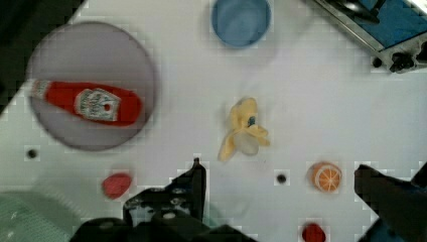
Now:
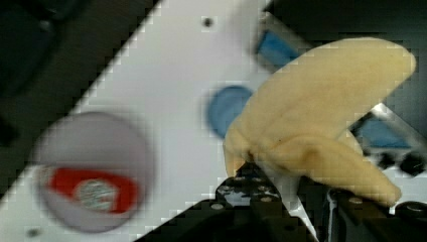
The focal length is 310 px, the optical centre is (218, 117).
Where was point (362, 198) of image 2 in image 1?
on the gripper
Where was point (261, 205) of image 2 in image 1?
on the gripper
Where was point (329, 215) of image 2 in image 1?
on the gripper
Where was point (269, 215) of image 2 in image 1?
on the gripper
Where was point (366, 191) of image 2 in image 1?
moved
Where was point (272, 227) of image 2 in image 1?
on the gripper
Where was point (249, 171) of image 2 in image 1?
on the gripper
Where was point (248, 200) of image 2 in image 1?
on the gripper
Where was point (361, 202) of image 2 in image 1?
on the gripper
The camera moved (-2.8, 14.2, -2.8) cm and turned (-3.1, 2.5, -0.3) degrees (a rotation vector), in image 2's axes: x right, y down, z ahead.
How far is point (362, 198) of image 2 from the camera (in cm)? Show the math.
In image 1: it moves with the camera, so can't triangulate
Depth by eye: about 11.7 cm
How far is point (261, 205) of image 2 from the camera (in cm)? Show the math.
In image 1: it moves with the camera, so can't triangulate
Depth by eye: about 10.9 cm
